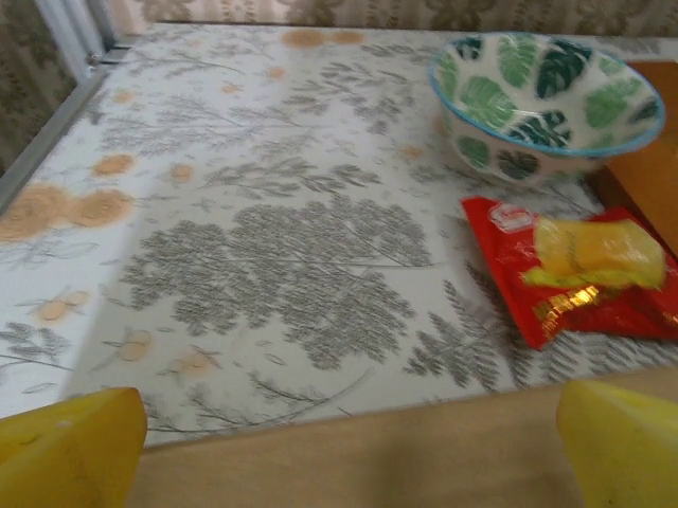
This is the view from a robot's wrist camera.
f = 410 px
<question>Which horizontal and vertical shift centers the end effector on the leaf-patterned bowl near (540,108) (millimetres)? No need to be exact. Spell it out.</question>
<answer>one hundred twenty-nine millimetres to the right, forty-one millimetres up</answer>
<question>How much does the wrist need to advance for the fingertips to be even with the leaf-patterned bowl (millimetres)? No need to be exact. Spell it out.</question>
<answer>two hundred eighteen millimetres</answer>
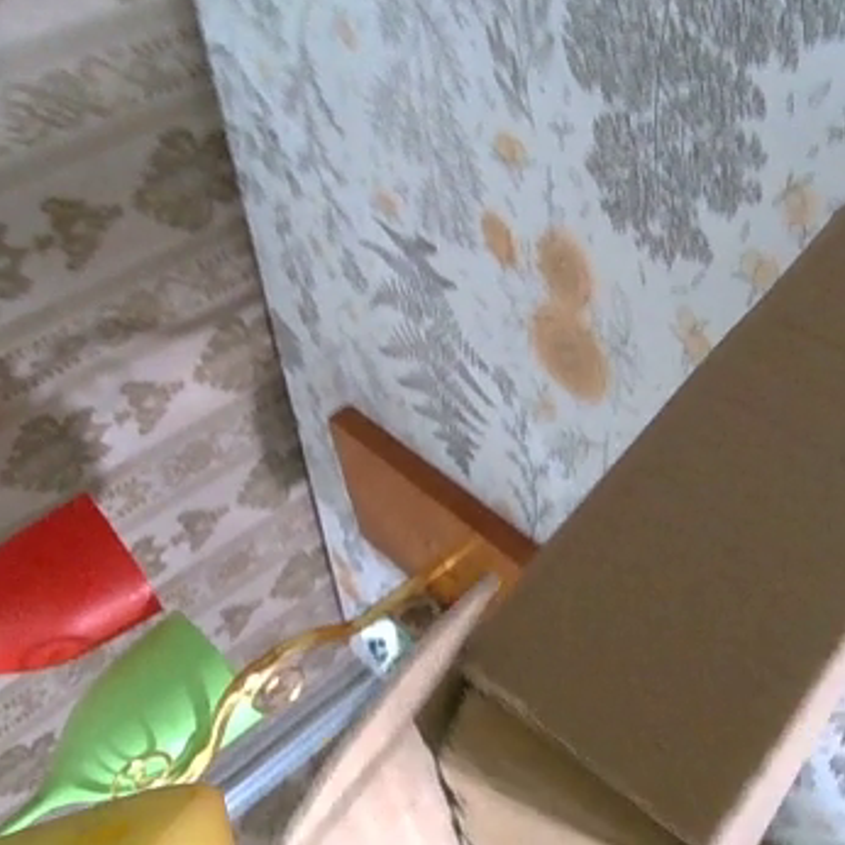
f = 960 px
<question>How much does the wrist need to advance for the fingertips to be even with the brown cardboard box near (660,672) (millimetres)? No need to be exact. Spell it out.</question>
<answer>fifty-five millimetres</answer>
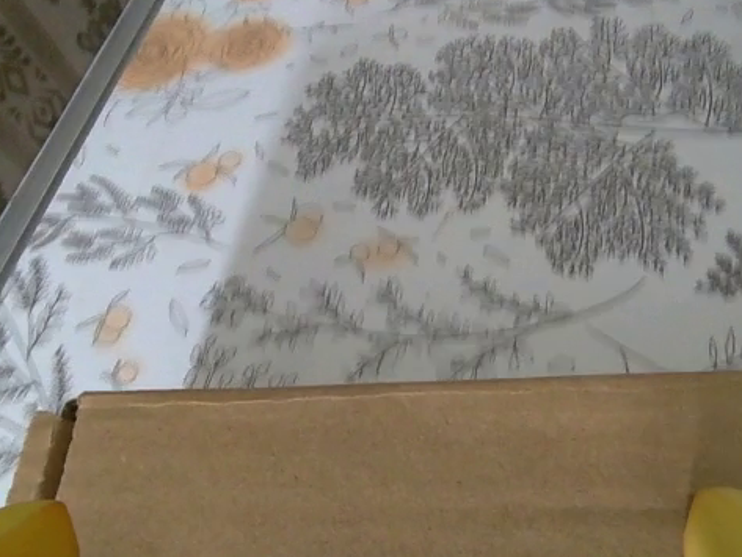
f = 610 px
<question>How much does the wrist need to advance for the fingertips to be even with the brown cardboard box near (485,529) (millimetres)? No need to be exact. Spell it out.</question>
<answer>six millimetres</answer>
